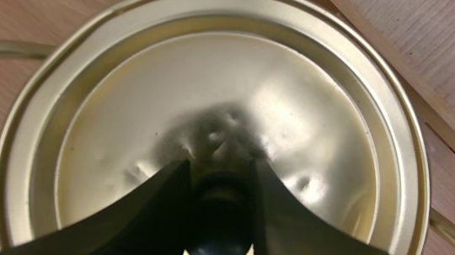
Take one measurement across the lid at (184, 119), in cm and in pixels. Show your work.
True span ~ 16.2 cm
Endpoints: (12, 107), (420, 137)
Span in pixels = sqrt((420 - 12)**2 + (137 - 107)**2) = 409 px
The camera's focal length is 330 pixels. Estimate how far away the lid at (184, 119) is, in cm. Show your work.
Distance from the camera = focal length * true span / span in pixels = 330 * 16.2 / 409 = 13.1 cm
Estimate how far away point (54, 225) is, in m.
0.136
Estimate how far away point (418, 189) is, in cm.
13.4
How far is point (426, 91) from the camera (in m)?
0.185
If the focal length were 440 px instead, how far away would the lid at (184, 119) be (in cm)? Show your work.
Distance from the camera = focal length * true span / span in pixels = 440 * 16.2 / 409 = 17.4 cm
